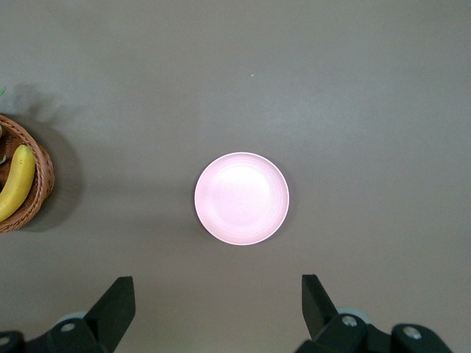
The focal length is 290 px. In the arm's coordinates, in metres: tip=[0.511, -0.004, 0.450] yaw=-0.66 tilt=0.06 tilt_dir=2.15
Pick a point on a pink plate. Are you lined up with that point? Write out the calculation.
Pink plate: pixel (242, 198)
Where the gripper would land: (241, 185)
Gap right in the image ~ 0.001 m
Gap up in the image ~ -0.029 m
Image right, in the arm's axes = (cos(yaw), sin(yaw)) = (cos(-0.66), sin(-0.66)) = (0.790, -0.613)
Image up, in the arm's axes = (-sin(yaw), cos(yaw)) = (0.613, 0.790)
Move = gap right * image right + gap up * image up = 0.001 * (0.790, -0.613) + (-0.029) * (0.613, 0.790) = (-0.017, -0.024) m
Target = tip + move = (0.511, -0.004) + (-0.017, -0.024) = (0.494, -0.028) m
Length of the move = sqrt((-0.017)**2 + (-0.024)**2) = 0.029 m
Lined up (within 0.02 m)? 0.029 >= 0.02, so no
